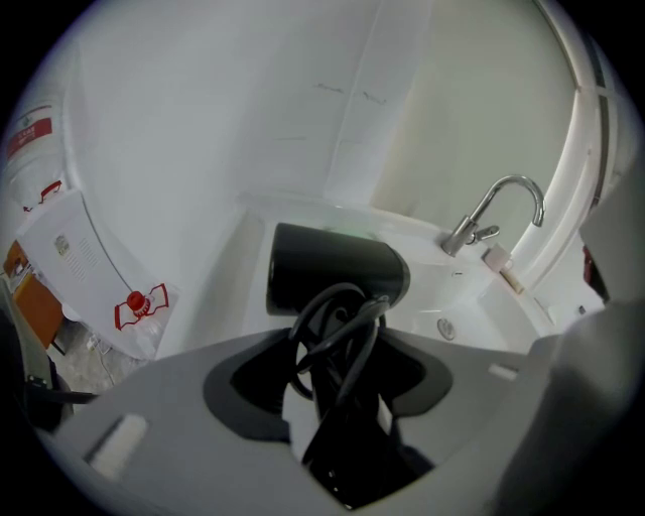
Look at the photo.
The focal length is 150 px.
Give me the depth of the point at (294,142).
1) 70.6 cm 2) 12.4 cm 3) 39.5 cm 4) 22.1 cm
4) 22.1 cm
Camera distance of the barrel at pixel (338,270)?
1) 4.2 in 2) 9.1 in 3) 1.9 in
1) 4.2 in
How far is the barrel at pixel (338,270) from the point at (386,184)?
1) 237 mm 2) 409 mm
2) 409 mm
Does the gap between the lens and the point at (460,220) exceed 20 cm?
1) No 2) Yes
2) Yes
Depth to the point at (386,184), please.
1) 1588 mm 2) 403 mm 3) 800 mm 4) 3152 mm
2) 403 mm
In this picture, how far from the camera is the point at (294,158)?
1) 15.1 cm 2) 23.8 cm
2) 23.8 cm
